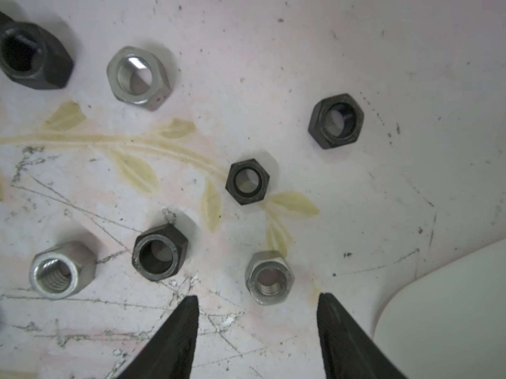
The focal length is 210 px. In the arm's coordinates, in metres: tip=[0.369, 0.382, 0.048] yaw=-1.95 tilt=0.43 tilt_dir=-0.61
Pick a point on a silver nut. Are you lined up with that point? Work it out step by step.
Silver nut: at (269, 277)
Going straight down, the gripper lands at: (254, 287)
Error right in the image ~ 0.009 m
Error up in the image ~ 0.001 m
Image right, in the arm's axes = (cos(yaw), sin(yaw)) = (cos(-1.95), sin(-1.95)) = (-0.370, -0.929)
Image up, in the arm's axes = (-sin(yaw), cos(yaw)) = (0.929, -0.370)
Move = error right * image right + error up * image up = 0.009 * (-0.370, -0.929) + 0.001 * (0.929, -0.370) = (-0.002, -0.009) m
New position = tip + move = (0.369, 0.382) + (-0.002, -0.009) = (0.367, 0.373) m
Length of the move = sqrt((-0.002)**2 + (-0.009)**2) = 0.009 m
Lined up (within 0.02 m)? 0.009 < 0.02, so yes
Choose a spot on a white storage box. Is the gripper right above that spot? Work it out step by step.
White storage box: at (481, 295)
Going straight down, the gripper lands at: (254, 287)
Error right in the image ~ 0.142 m
Error up in the image ~ -0.013 m
Image right, in the arm's axes = (cos(yaw), sin(yaw)) = (cos(-1.95), sin(-1.95)) = (-0.370, -0.929)
Image up, in the arm's axes = (-sin(yaw), cos(yaw)) = (0.929, -0.370)
Move = error right * image right + error up * image up = 0.142 * (-0.370, -0.929) + (-0.013) * (0.929, -0.370) = (-0.065, -0.127) m
New position = tip + move = (0.369, 0.382) + (-0.065, -0.127) = (0.304, 0.255) m
Length of the move = sqrt((-0.065)**2 + (-0.127)**2) = 0.143 m
Lined up (within 0.02 m)? 0.143 >= 0.02, so no
